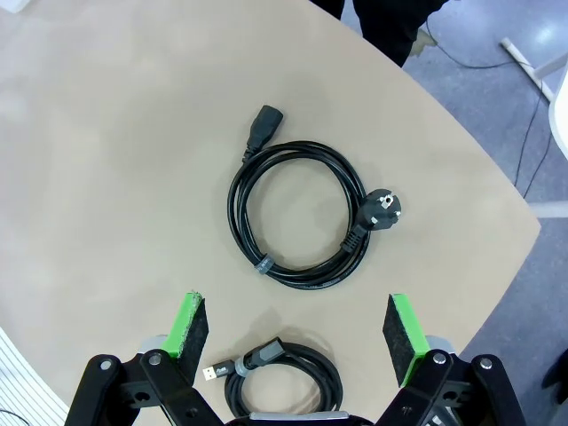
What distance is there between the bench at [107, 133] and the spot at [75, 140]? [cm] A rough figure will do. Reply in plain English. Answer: approx 5 cm
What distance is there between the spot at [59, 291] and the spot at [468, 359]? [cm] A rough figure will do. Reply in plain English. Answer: approx 151 cm
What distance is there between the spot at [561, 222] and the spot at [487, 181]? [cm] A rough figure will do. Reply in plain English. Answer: approx 148 cm
